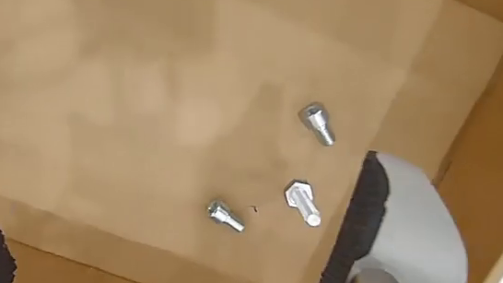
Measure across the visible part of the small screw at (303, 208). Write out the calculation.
True size ~ 2.5 cm
Opposite edges: (295, 181), (308, 225)
Size in the image = sqrt((308 - 295)**2 + (225 - 181)**2) = 46 px
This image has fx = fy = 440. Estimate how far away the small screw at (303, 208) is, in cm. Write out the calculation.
Distance from the camera = focal length * true size / size in the image = 440 * 2.5 / 46 = 23.9 cm
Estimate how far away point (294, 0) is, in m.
0.206
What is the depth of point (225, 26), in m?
0.212
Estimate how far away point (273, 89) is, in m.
0.221
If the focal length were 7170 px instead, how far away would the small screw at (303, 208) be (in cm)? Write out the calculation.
Distance from the camera = focal length * true size / size in the image = 7170 * 2.5 / 46 = 389.7 cm
